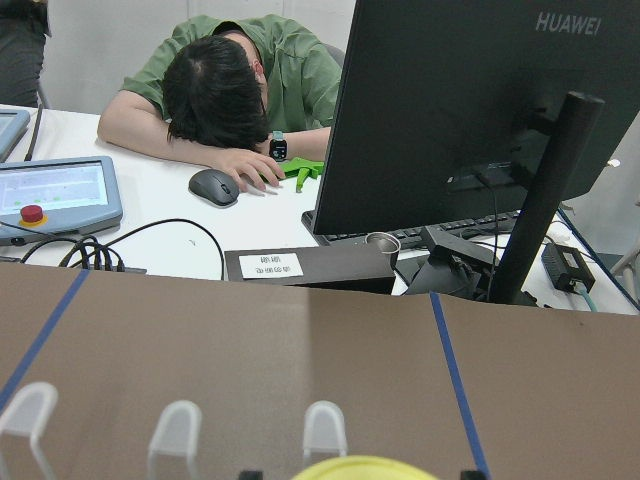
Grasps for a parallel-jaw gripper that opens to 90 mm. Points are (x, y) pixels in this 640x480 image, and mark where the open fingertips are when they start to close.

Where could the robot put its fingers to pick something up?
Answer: [[136, 460], [221, 463]]

